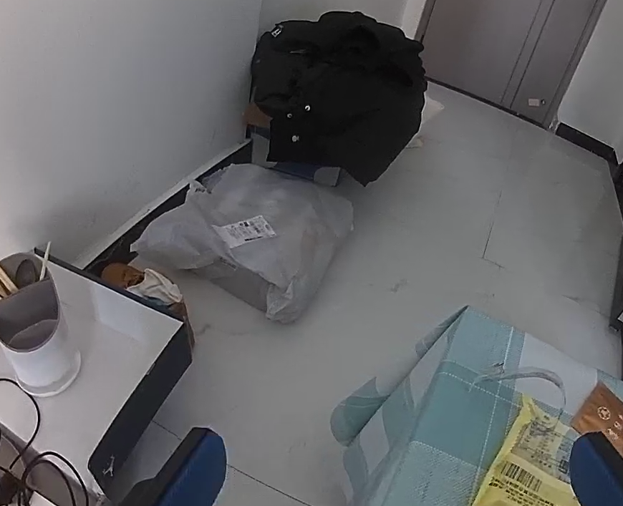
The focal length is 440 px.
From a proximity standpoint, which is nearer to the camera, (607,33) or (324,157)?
(324,157)

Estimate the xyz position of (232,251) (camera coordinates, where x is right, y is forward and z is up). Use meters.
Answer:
(-0.145, 0.800, 0.005)

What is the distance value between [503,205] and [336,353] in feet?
2.77

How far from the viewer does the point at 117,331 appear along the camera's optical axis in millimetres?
650

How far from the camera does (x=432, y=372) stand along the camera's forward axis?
12.48 inches

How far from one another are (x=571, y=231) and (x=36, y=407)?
1517 millimetres

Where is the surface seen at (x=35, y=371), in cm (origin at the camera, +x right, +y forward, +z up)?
(-38.8, 50.7, -14.1)

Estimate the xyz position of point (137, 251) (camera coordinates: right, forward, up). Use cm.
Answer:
(-32.7, 78.7, 1.1)

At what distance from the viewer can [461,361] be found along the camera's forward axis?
0.30 meters

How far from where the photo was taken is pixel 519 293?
40.17 inches

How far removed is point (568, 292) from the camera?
3.448ft

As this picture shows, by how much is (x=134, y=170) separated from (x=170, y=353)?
1.499 ft

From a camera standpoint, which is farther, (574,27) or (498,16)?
(498,16)

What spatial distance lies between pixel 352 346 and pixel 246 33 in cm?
77.0

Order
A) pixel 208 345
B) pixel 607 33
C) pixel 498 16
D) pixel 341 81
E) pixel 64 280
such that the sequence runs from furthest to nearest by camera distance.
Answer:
pixel 498 16, pixel 607 33, pixel 341 81, pixel 208 345, pixel 64 280

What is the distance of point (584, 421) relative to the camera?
0.879ft

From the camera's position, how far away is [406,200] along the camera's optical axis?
4.087 ft

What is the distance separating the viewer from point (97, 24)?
595 mm

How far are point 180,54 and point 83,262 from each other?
1.470 ft

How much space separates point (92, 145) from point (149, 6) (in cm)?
26.6

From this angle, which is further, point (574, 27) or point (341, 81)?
point (574, 27)

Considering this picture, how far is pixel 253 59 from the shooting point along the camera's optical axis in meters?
1.05

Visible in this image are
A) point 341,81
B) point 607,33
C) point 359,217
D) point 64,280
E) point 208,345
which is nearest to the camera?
point 64,280
